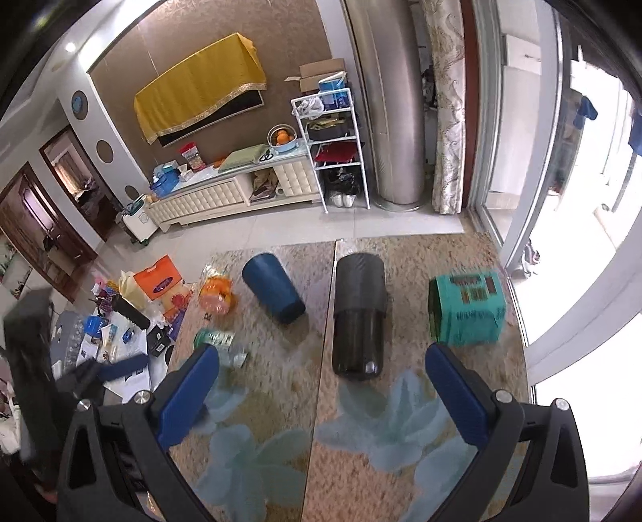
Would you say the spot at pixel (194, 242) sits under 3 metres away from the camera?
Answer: Yes.
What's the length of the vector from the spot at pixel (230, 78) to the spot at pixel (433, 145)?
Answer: 1477 millimetres.
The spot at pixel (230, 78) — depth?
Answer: 1226 millimetres.
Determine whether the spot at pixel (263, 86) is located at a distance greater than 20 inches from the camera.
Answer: Yes.
